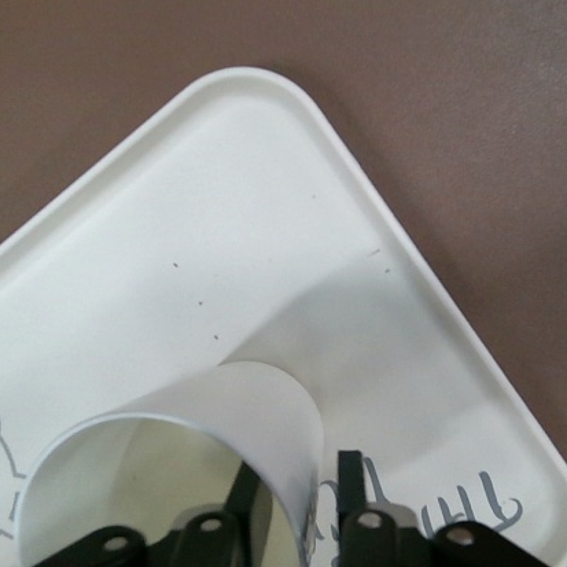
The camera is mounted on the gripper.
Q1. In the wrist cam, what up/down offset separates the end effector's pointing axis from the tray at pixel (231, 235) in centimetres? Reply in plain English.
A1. In the eye-in-hand camera, the up/down gap between the gripper's aim and the tray at pixel (231, 235) is 7.4 centimeters up.

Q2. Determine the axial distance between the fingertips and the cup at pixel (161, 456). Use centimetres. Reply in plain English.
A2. Along the gripper's pointing direction, the cup at pixel (161, 456) lies ahead of the fingertips by 2.6 centimeters.

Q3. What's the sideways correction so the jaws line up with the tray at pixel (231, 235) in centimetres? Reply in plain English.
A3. The side-to-side move that centers the gripper on the tray at pixel (231, 235) is 2.9 centimeters to the left.

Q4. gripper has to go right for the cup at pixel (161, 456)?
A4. no

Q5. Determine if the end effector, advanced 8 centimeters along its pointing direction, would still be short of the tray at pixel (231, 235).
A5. no

